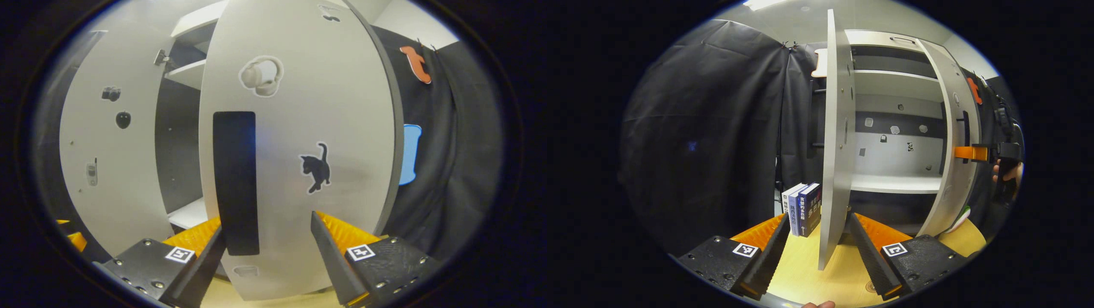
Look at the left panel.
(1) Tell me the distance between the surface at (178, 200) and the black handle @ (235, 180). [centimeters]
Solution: I get 39.7 centimeters.
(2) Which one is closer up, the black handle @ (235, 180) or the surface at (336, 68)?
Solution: The black handle @ (235, 180) sits closer.
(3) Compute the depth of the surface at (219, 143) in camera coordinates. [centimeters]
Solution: Approximately 10.7 centimeters.
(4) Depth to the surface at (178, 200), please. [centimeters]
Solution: Maybe 38.4 centimeters.
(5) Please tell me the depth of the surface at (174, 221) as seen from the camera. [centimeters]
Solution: The camera is 31.6 centimeters from the surface at (174, 221).
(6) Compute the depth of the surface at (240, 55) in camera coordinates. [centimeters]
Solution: Approximately 13.5 centimeters.
